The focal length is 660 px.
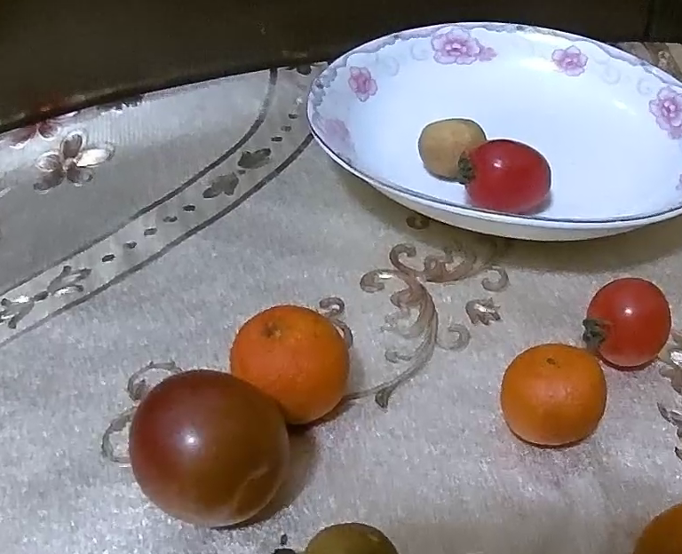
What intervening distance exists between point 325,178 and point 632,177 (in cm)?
13.4

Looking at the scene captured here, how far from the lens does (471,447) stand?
0.18m

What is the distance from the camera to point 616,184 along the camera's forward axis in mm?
268

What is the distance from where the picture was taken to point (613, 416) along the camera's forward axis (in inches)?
7.41

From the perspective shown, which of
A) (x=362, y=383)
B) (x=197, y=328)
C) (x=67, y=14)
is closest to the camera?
(x=362, y=383)

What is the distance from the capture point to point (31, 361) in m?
0.21

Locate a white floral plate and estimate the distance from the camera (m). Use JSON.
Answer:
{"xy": [632, 91], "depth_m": 0.302}

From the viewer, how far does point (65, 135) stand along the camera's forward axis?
0.32 metres

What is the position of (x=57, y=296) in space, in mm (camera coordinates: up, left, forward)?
(-4, 109, 240)

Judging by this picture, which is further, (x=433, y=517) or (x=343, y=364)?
(x=343, y=364)

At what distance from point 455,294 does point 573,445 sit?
0.07 m

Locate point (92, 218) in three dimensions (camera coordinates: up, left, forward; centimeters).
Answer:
(2.9, 10.8, 27.6)

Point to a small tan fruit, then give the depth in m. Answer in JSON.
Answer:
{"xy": [450, 146], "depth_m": 0.259}

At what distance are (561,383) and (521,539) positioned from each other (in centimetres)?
4.4

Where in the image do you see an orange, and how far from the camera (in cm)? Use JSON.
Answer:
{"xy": [290, 375], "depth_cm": 17.9}

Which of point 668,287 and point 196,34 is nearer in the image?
point 668,287

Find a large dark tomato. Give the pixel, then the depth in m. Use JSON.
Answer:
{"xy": [208, 447], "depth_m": 0.148}

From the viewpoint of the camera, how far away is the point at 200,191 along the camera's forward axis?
0.939ft

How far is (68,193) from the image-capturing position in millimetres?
292

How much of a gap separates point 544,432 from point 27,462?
6.11 inches

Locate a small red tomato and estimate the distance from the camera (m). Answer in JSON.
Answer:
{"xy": [630, 322], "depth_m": 0.192}

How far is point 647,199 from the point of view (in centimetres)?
25.3
